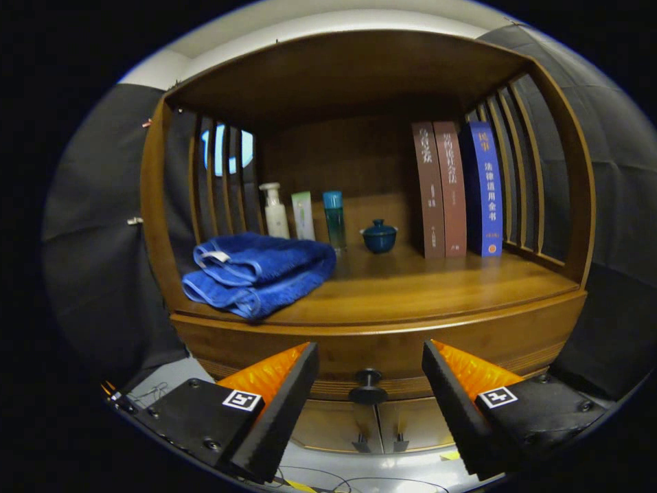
Question: Who's closer to the camera, the wooden drawer at (379,345) or the folded blue towel at (255,272)? Use a full sentence.
Answer: Checking the wooden drawer at (379,345) against the folded blue towel at (255,272), the one with less depth is the wooden drawer.

Question: If you measured from the camera, how much farther would the point at (318,326) be than the point at (496,371)? A rough figure will do. Use a full sentence.
Answer: Relative to the camera, the point at (318,326) is deeper than the point at (496,371) by 5 in.

Question: From the folded blue towel at (255,272), how far is the wooden drawer at (379,345)? A rough figure will do. Use a full sentence.
Answer: As the crow flies, the folded blue towel at (255,272) to the wooden drawer at (379,345) is 6 in.

Question: How far off is the point at (266,353) from whoever took this picture? A rough figure will do. Use a full sentence.
Answer: The distance between the lens and the point at (266,353) is 8 in.

Question: From the camera, how far is the wooden countertop at (447,288)? A rough figure will do. Use a full sentence.
Answer: The wooden countertop at (447,288) is at a depth of 9 in.

